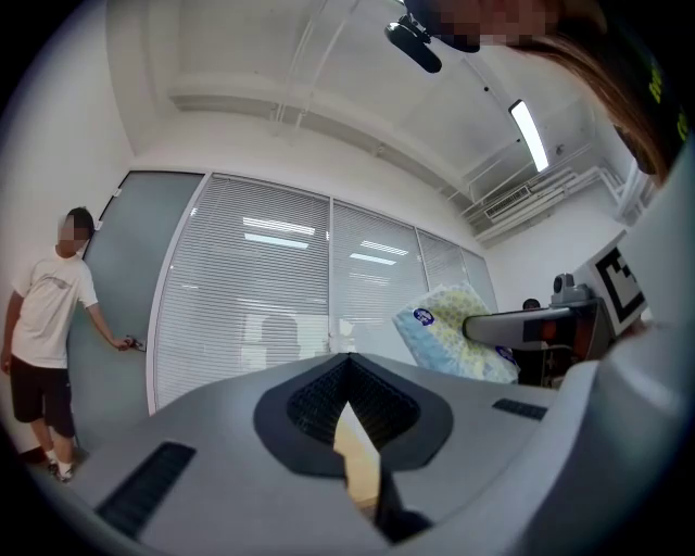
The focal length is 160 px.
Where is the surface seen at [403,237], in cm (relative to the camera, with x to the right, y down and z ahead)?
(60.2, -42.6, 169.0)

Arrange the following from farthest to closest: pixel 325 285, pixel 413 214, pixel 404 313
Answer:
pixel 413 214 > pixel 325 285 > pixel 404 313

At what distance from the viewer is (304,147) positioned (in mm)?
1509

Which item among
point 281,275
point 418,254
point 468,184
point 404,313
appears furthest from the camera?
point 468,184

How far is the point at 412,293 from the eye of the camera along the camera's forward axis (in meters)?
1.47

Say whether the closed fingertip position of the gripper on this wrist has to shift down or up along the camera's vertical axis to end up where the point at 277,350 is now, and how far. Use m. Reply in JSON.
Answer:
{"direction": "down", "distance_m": 0.380}

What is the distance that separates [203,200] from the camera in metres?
0.92

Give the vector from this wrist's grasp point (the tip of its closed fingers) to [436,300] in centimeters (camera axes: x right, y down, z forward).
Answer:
(8.7, -2.8, 5.2)

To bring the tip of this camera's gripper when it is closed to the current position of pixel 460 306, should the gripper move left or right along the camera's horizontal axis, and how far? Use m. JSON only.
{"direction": "right", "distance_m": 0.113}

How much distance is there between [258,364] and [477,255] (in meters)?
3.54

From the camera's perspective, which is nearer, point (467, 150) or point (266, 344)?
point (266, 344)

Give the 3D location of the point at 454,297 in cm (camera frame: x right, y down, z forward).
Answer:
(11.4, 2.2, 15.6)

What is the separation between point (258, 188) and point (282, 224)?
1.348 feet

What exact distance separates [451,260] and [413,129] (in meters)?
1.86

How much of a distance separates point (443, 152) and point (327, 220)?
7.326ft

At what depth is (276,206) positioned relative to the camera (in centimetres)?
116.9

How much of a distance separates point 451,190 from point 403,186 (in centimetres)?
128.0

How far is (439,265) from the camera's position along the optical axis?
6.009ft

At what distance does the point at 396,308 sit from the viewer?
133.7 centimetres

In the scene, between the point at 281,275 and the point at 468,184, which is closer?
the point at 281,275

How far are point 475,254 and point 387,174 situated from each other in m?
2.12

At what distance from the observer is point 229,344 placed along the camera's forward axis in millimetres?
765

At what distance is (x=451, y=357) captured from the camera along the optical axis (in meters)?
0.14

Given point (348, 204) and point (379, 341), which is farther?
point (348, 204)

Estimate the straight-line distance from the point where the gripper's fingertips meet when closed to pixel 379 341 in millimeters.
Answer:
1168

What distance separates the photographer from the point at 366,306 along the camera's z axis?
1.22m

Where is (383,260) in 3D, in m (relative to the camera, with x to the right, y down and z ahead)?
(0.327, -0.150, 1.449)
